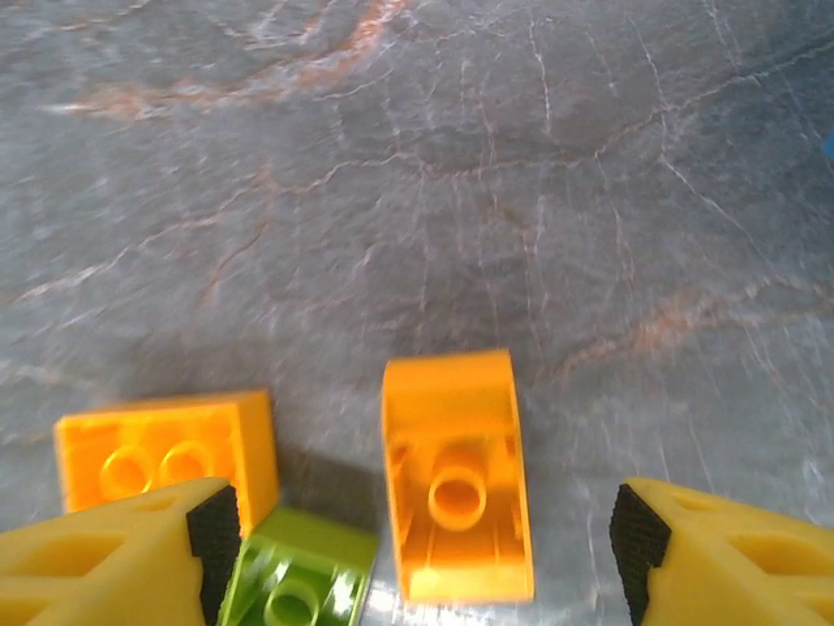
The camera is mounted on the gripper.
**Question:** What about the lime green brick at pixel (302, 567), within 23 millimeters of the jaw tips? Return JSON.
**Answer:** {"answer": false}

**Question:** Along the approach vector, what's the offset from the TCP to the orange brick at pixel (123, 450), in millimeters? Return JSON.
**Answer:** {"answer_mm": 29}

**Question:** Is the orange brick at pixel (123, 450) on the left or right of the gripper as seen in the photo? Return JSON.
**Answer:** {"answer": "left"}

